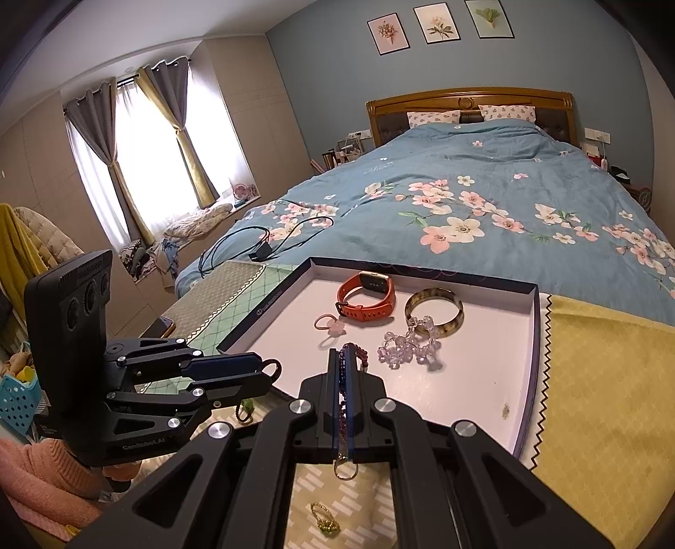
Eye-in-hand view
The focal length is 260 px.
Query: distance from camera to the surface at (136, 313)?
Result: I'd estimate 1.580 m.
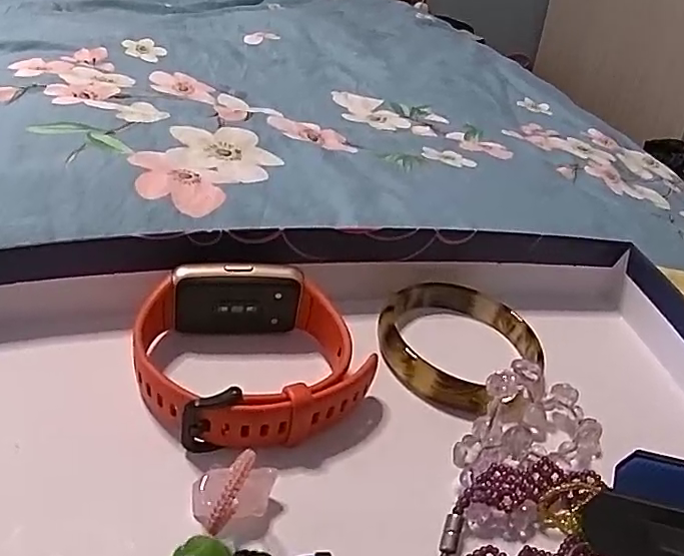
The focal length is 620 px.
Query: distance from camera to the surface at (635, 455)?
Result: I'd estimate 0.156 m.
